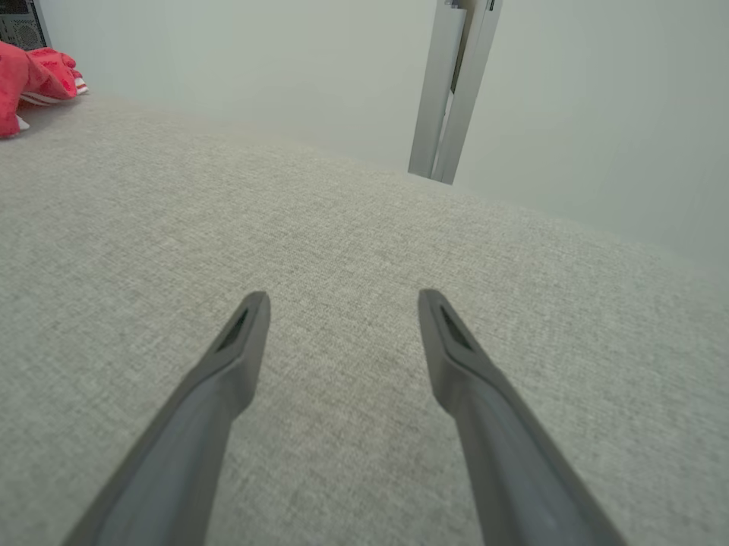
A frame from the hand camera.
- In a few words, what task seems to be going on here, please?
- Unclear; the open gripper holds nothing
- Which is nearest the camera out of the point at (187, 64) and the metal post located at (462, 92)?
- The metal post located at (462, 92)
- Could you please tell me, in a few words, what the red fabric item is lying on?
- The grey fabric-like surface
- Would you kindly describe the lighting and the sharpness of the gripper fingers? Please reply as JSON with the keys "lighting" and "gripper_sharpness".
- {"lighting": "soft and even", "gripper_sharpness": "slightly blurry"}
